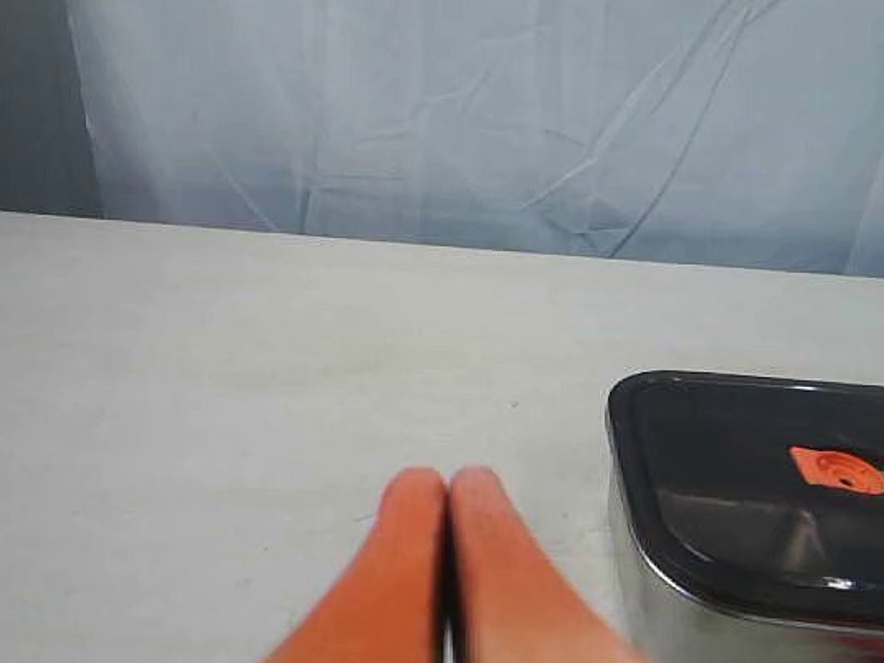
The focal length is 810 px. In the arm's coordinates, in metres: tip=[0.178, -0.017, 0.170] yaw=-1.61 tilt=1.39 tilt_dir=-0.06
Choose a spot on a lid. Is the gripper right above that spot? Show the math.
Lid: at (787, 500)
Spot straight below the gripper: below the image
Gap right in the image ≈ 0.149 m
Gap up in the image ≈ 0.152 m
Image right, in the arm's axes = (cos(yaw), sin(yaw)) = (cos(-1.61), sin(-1.61)) = (-0.039, -0.999)
Image up, in the arm's axes = (-sin(yaw), cos(yaw)) = (0.999, -0.039)
Move = gap right · image right + gap up · image up = 0.149 · (-0.039, -0.999) + 0.152 · (0.999, -0.039) = (0.146, -0.155) m
Target = tip + move = (0.178, -0.017) + (0.146, -0.155) = (0.324, -0.172) m
Length of the move = √(0.146² + (-0.155)²) = 0.213 m
Lined up (within 0.02 m)? 0.213 ≥ 0.02, so no
